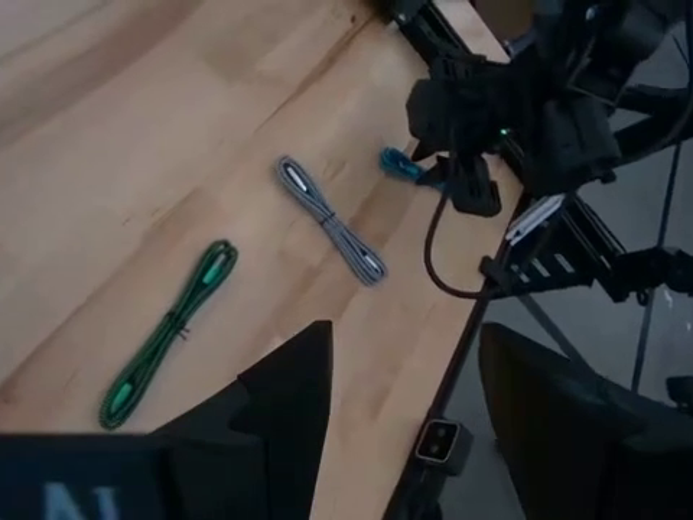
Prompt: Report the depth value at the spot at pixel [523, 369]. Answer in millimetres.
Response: 80 millimetres from the camera.

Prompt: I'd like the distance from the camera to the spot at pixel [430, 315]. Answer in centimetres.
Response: About 55 centimetres from the camera.

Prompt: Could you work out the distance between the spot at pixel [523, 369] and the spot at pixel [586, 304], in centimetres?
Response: Around 269 centimetres.

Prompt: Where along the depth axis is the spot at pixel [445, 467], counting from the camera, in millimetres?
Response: Estimated at 453 millimetres.

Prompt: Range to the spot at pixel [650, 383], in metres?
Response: Its depth is about 2.63 metres.

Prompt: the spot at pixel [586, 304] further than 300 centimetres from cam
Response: nope

